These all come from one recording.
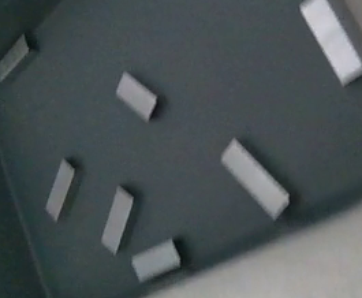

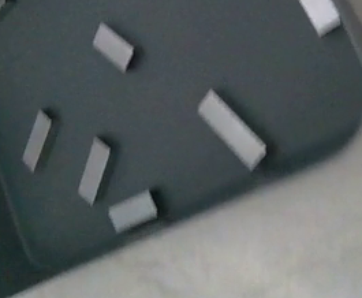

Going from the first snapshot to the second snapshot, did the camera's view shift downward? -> yes
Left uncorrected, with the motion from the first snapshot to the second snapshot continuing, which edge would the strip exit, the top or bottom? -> top
